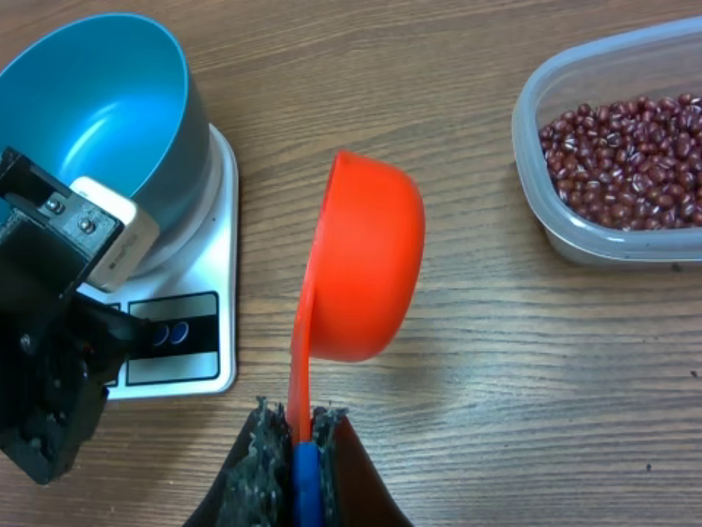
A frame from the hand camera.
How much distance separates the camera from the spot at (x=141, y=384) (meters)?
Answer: 0.295 meters
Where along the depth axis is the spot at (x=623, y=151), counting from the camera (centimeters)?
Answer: 26.1 centimeters
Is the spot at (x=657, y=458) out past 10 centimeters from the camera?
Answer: yes
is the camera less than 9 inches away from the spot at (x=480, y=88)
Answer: no
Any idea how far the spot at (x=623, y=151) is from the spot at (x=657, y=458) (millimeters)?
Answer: 157 millimeters
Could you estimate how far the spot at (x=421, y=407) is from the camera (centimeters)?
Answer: 27.4 centimeters
